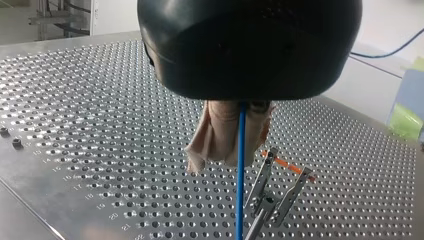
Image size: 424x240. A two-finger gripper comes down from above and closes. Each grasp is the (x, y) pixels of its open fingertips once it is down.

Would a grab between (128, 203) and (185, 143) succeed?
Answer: No

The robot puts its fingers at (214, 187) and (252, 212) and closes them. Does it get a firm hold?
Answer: Yes

